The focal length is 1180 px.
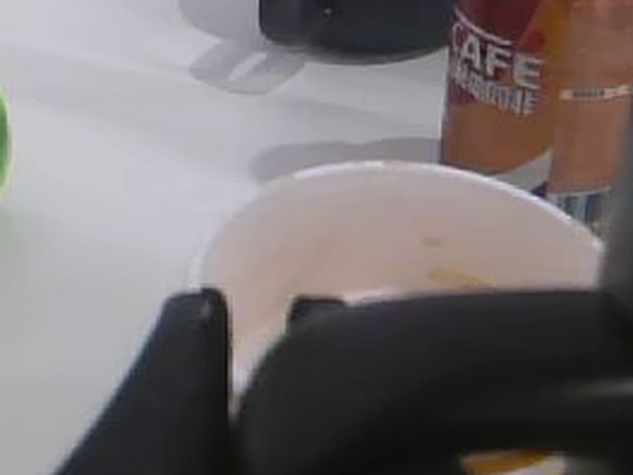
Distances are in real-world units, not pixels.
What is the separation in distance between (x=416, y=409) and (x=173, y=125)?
31.5 cm

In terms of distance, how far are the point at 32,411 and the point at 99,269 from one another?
5.5 cm

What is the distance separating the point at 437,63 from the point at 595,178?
143 millimetres

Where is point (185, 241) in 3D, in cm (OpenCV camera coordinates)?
(-3.7, 0.1, 33.7)

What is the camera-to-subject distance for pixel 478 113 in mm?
298

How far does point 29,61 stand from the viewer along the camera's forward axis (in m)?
0.423

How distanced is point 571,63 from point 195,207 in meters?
0.122

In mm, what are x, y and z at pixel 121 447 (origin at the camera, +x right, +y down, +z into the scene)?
(-14, 15, 87)

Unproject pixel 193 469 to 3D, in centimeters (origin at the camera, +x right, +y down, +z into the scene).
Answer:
(-0.9, 1.6, 8.4)

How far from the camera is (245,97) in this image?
1.333 ft

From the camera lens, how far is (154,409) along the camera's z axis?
0.305ft

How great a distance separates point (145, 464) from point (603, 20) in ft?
0.739

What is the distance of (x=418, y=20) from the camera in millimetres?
432

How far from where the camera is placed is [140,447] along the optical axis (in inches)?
3.41

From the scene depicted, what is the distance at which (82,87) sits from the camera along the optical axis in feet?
1.338

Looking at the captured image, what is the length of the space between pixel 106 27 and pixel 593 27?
0.732ft

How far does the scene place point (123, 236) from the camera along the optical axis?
0.337 m

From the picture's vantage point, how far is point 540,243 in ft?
0.702
